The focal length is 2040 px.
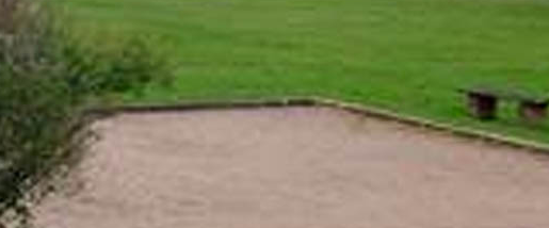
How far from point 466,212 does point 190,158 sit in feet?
16.1

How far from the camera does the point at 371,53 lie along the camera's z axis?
4019 centimetres

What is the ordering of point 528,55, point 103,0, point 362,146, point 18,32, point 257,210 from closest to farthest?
point 18,32 → point 257,210 → point 362,146 → point 528,55 → point 103,0

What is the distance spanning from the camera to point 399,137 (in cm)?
2531

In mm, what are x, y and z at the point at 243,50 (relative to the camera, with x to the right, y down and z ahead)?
(-602, -1238, 39819)

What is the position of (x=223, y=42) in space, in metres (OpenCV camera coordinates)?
(-1.05, -1.48, 42.09)

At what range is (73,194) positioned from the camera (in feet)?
49.2

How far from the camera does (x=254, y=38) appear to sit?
43.5 metres

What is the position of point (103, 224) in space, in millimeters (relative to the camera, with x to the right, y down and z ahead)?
(-1444, 935, 17396)

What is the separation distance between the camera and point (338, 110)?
28760mm

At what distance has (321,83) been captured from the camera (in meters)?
32.6

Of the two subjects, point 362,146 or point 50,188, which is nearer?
point 50,188

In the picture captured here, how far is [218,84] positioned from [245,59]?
222 inches

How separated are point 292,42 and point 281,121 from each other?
51.5ft

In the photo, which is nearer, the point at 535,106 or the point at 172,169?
the point at 172,169

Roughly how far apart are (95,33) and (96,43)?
66.9 inches

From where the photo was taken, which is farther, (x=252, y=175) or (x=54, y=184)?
(x=252, y=175)

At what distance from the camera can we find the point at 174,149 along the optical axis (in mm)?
23601

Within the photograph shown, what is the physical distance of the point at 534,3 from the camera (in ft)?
223

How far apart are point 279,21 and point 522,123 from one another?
2372 centimetres

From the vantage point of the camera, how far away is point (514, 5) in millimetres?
65577

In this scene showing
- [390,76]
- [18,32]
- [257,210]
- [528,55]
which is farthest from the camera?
[528,55]

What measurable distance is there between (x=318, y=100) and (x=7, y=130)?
18.7 m
